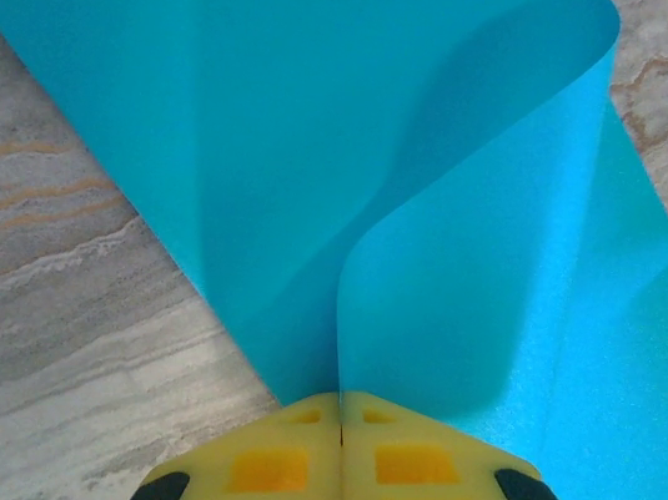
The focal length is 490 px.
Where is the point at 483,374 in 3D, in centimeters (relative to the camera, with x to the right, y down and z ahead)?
(3.0, 2.5, 10.0)

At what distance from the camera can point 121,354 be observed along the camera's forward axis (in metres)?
0.084

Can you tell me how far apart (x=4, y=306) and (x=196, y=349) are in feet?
0.103

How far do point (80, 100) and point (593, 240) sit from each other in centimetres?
10.7

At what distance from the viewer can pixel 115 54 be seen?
79 mm

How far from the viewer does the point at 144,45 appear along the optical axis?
8.0 cm

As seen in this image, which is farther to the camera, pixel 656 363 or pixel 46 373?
pixel 656 363

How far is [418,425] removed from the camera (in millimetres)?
76

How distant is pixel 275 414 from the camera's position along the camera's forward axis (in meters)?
0.081

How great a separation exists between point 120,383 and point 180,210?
0.103ft

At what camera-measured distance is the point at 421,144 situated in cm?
9.5

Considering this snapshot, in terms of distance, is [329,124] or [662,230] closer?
[329,124]

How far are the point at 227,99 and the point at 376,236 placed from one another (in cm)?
3.7

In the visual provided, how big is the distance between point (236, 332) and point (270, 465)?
0.080ft

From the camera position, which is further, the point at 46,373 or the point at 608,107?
the point at 608,107

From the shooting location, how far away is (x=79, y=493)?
83 millimetres

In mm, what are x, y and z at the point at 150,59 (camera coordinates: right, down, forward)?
(-31, -32, 80)

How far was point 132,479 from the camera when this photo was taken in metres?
0.086

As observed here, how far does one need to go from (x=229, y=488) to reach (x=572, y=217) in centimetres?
8.6

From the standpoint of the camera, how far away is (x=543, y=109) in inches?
4.00

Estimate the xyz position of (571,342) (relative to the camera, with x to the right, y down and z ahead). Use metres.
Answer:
(0.053, 0.021, 0.110)
